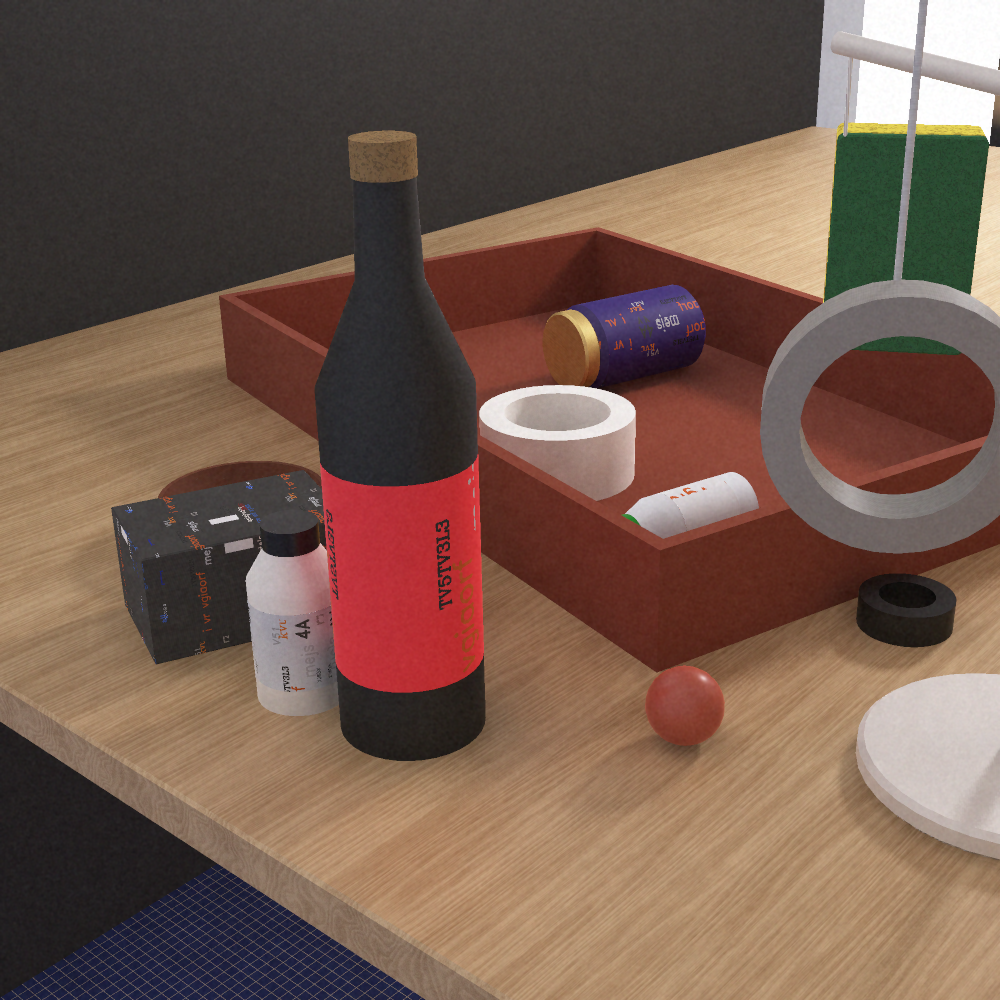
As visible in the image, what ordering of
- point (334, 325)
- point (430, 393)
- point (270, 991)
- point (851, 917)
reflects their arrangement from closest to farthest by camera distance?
point (851, 917) → point (430, 393) → point (334, 325) → point (270, 991)

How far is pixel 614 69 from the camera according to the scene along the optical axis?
1911 millimetres

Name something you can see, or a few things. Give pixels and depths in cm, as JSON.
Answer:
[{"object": "bottle", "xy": [292, 617], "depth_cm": 73.7}]

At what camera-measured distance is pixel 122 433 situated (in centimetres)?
114.3

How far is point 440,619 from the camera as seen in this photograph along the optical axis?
69.4 cm

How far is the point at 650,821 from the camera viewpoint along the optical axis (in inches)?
26.47

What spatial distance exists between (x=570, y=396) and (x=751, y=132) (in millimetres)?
1285

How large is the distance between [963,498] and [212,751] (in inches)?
15.35

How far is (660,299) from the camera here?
1202mm

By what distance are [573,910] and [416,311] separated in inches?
10.68

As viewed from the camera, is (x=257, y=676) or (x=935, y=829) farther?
(x=257, y=676)

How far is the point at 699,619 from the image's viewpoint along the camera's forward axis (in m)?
0.798

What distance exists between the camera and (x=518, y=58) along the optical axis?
176.6cm

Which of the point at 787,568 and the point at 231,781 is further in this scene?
the point at 787,568

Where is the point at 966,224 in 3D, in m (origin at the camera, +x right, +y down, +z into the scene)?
(0.217, -0.128, 0.671)

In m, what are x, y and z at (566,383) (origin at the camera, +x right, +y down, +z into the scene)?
(0.055, -0.096, 1.191)

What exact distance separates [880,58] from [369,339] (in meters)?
0.258

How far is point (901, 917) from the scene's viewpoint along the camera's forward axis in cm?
60.9
